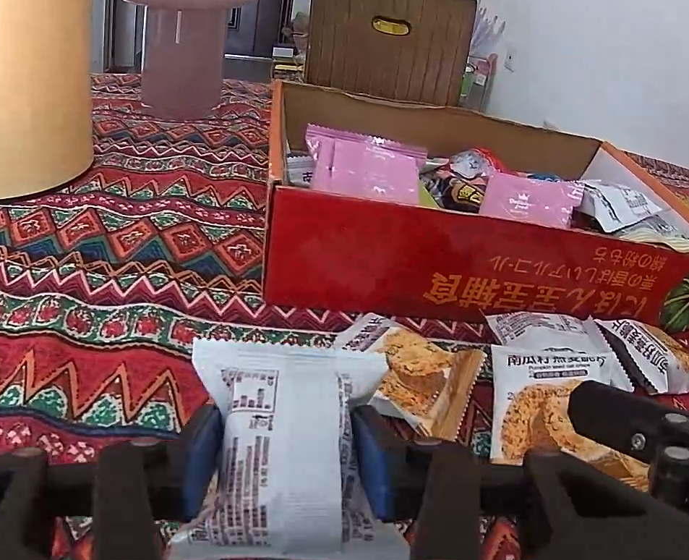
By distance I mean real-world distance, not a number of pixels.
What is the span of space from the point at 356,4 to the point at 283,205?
109.5cm

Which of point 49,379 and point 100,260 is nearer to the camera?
point 49,379

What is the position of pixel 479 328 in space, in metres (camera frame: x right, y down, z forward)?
(0.078, 0.027, 0.304)

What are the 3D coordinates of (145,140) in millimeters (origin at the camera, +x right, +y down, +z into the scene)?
(-181, -129, 462)

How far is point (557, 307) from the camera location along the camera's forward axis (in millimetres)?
304

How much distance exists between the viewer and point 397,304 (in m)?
0.29

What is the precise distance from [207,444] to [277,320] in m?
0.17

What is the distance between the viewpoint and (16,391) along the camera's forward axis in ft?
0.64

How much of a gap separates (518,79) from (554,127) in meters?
0.36

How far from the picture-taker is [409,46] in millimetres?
1198

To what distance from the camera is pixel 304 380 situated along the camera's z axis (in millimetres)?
145

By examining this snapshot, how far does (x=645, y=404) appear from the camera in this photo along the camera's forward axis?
0.470 feet

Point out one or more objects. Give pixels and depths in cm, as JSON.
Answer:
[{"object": "counter", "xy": [5, 325], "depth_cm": 23.1}]

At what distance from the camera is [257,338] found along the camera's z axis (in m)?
0.26

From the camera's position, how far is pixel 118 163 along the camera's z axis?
1.330 ft

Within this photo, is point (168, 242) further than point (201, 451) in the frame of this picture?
Yes

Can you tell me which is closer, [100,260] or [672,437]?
[672,437]

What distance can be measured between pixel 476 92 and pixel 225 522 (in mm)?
2259
